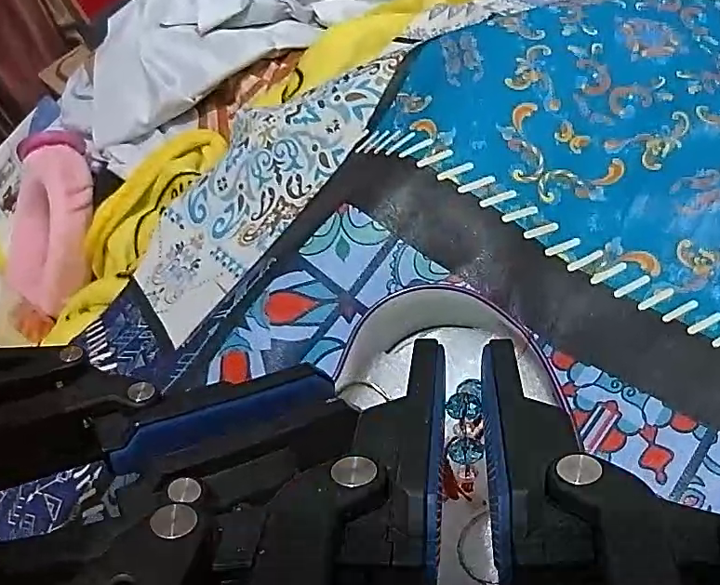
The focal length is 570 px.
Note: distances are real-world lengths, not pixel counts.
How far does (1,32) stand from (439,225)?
162.9 cm

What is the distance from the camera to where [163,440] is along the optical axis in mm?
123

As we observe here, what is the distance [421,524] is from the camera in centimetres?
7.6

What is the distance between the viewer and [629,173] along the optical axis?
0.675ft

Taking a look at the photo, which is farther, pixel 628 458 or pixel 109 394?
pixel 628 458

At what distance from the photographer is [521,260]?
201 millimetres

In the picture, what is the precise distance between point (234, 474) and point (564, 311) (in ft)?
0.419

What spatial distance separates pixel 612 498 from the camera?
0.236 ft

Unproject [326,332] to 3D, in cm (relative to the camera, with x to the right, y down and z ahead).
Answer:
(-1.2, 1.5, 21.3)

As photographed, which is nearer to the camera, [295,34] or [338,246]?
[338,246]

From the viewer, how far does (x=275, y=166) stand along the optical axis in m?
0.287

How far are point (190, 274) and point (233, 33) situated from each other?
1.394 feet

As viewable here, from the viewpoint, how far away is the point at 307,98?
286mm

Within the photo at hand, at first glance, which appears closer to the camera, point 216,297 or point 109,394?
point 109,394

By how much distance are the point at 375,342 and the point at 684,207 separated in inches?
4.95

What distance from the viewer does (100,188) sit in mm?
576

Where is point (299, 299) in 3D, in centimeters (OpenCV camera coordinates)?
(-2.3, 0.3, 21.8)
